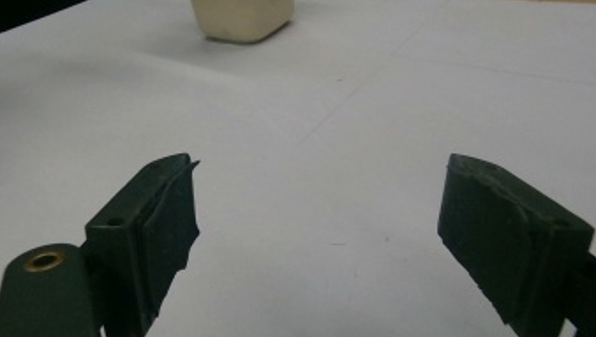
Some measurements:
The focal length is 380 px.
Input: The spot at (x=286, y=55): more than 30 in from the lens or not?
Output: nope
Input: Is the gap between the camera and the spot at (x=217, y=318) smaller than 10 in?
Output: yep
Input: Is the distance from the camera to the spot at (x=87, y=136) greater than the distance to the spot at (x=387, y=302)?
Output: yep
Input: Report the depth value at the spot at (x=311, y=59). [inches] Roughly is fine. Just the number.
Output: 13
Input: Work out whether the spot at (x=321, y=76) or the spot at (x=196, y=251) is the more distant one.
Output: spot at (x=321, y=76)
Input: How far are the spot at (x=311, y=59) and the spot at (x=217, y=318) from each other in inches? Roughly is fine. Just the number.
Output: 9
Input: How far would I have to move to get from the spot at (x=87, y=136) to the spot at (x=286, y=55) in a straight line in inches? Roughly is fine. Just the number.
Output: 7
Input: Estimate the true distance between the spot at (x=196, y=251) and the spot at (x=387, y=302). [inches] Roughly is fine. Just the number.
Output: 3
